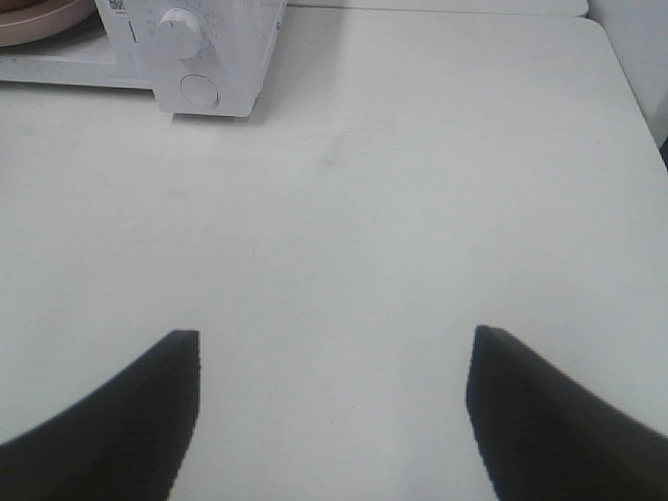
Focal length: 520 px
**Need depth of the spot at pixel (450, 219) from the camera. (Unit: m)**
The spot at pixel (450, 219) sits about 0.444 meters away.

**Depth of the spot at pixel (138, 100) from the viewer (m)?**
Close to 0.550 meters.

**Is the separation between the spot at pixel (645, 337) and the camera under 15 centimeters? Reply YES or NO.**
NO

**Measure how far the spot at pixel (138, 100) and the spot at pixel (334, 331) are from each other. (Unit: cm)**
Estimated: 34.0 centimeters.

